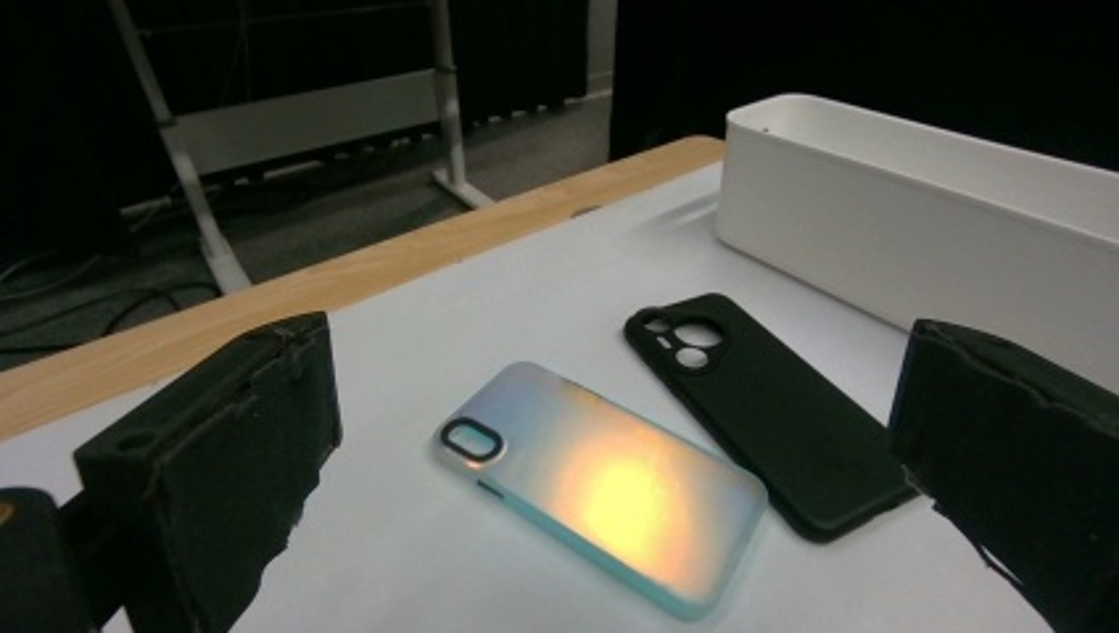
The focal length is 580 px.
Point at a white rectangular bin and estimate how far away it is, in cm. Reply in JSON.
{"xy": [948, 228], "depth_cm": 30.5}
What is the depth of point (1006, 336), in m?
0.305
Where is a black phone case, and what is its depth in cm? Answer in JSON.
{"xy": [782, 420], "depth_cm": 28.3}
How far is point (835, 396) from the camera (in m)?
0.296
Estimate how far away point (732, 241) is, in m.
0.421
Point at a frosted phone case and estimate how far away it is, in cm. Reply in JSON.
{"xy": [647, 502], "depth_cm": 24.5}
